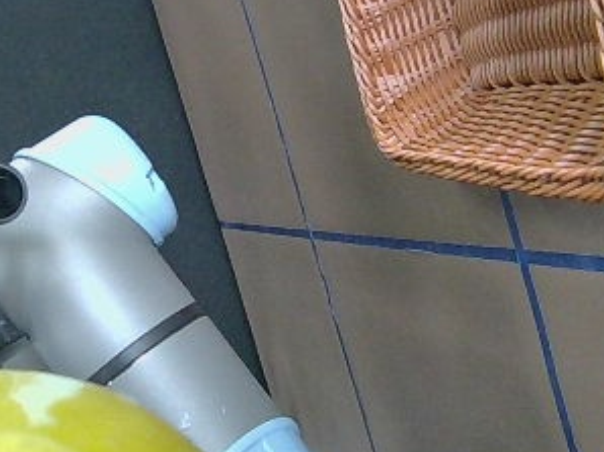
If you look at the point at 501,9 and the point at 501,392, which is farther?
the point at 501,392

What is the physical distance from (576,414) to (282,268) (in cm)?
55.5

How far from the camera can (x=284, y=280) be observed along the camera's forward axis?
115.3 centimetres

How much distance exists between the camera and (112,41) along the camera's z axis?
1.360 m

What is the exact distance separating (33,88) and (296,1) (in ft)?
2.049

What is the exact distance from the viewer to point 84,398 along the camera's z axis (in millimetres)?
124

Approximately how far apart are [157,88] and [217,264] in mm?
283

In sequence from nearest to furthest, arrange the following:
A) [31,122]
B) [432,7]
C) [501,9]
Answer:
1. [501,9]
2. [432,7]
3. [31,122]

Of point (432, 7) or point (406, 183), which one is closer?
point (432, 7)

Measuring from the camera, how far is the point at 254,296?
1319 millimetres

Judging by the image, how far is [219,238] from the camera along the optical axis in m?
1.423

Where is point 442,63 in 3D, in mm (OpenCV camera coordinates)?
(86, -101, 597)

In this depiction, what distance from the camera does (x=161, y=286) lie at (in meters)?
0.470

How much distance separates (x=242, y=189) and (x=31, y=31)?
0.413 meters

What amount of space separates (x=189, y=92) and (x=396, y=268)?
1.905 feet

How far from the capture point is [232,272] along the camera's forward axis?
1431mm

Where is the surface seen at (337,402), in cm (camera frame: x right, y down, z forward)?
(4.0, 20.4, 110.3)

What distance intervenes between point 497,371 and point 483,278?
0.076 m

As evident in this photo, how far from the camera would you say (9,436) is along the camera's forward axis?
10.7cm

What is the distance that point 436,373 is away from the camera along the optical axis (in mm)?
819

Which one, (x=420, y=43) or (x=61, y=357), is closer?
(x=61, y=357)

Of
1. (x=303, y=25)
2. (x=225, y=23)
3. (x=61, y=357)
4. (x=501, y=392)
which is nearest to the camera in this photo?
(x=61, y=357)

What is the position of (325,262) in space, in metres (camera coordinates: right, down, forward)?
(0.024, 0.038, 0.994)
